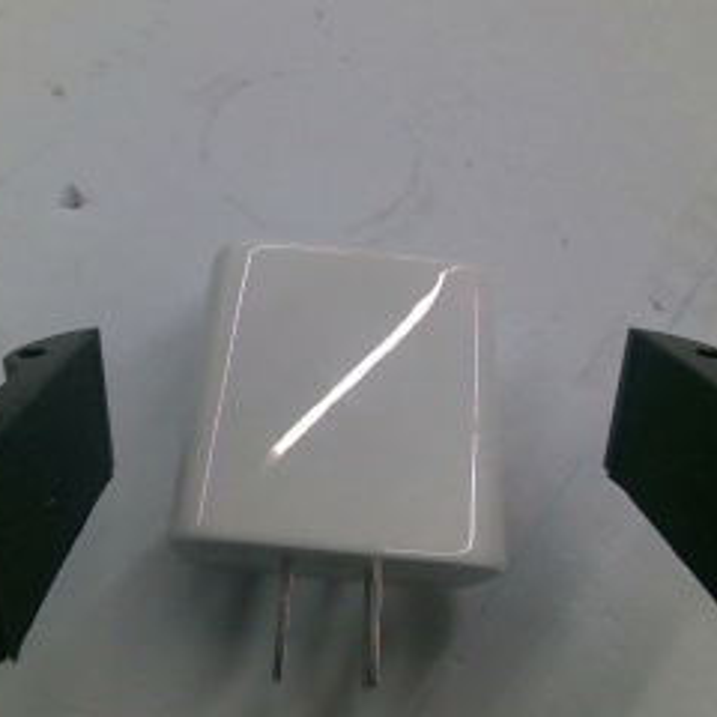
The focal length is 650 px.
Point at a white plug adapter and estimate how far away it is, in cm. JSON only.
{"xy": [339, 410], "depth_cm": 9.4}
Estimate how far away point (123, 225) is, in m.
0.137
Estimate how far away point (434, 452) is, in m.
0.092
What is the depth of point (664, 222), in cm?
14.8
